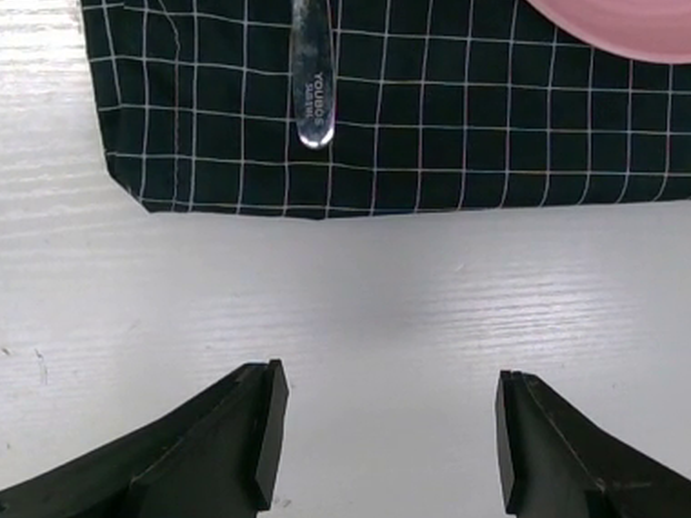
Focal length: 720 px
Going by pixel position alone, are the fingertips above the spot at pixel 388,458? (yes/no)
Yes.
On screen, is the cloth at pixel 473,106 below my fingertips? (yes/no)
No.
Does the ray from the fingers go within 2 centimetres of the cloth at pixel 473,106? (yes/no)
no
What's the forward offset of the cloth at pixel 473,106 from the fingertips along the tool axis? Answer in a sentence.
Depth-wise, along the approach, the cloth at pixel 473,106 lies in front of the fingers by 5.9 inches.
